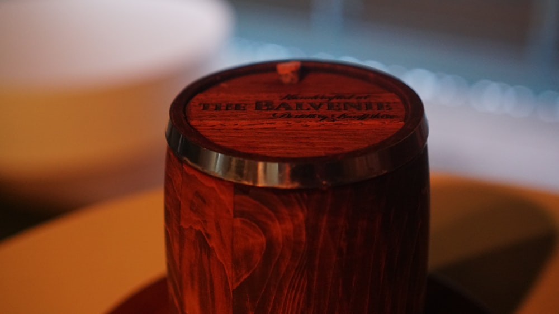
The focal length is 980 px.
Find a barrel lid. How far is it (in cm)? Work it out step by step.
Position in the image: (298, 125)
Edge pixels: (168, 125), (425, 122)
Apparent size = √((425 − 168)² + (125 − 122)²) = 257 px
Actual size ≈ 14.0 cm
Depth = focal length × actual size ÷ apparent size = 980 × 14.0 ÷ 257 = 53.4 cm
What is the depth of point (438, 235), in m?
0.701
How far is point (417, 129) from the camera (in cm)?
51.9
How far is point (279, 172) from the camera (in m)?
0.485
